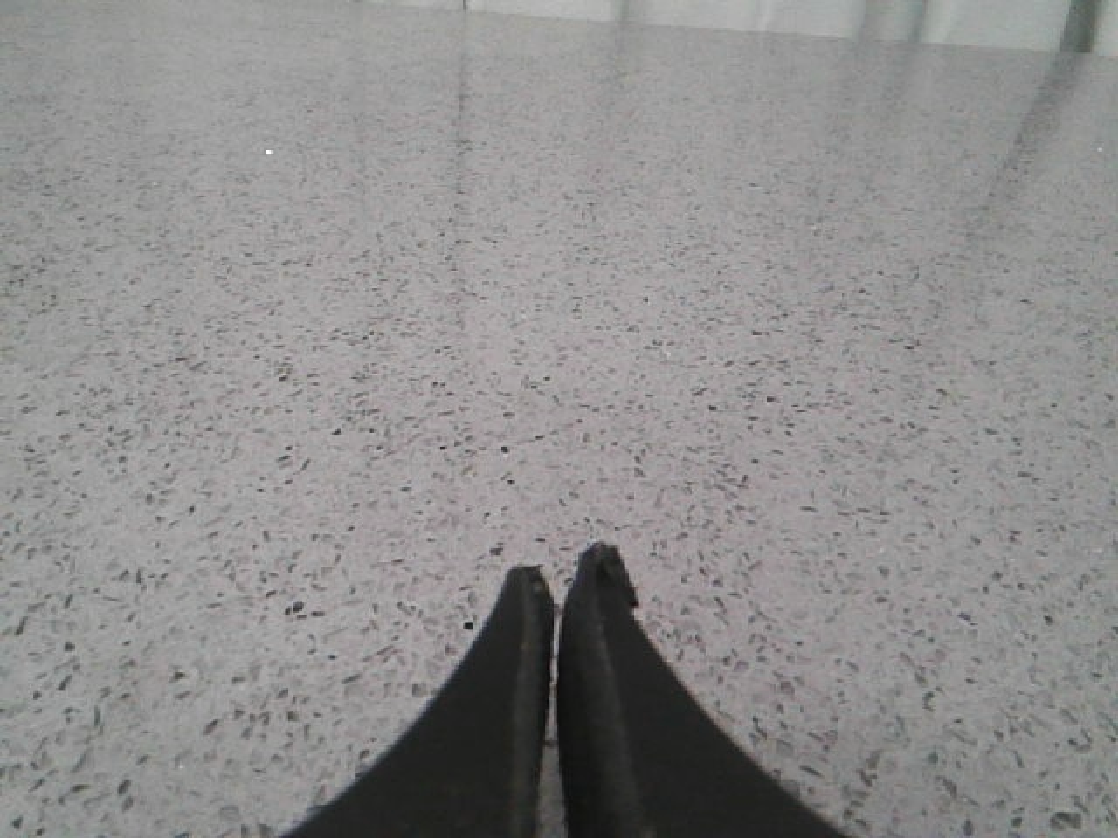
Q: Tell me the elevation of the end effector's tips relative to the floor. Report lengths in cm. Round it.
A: The drop is 4 centimeters.
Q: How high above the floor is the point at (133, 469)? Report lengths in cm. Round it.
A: Its height is 0 centimeters.
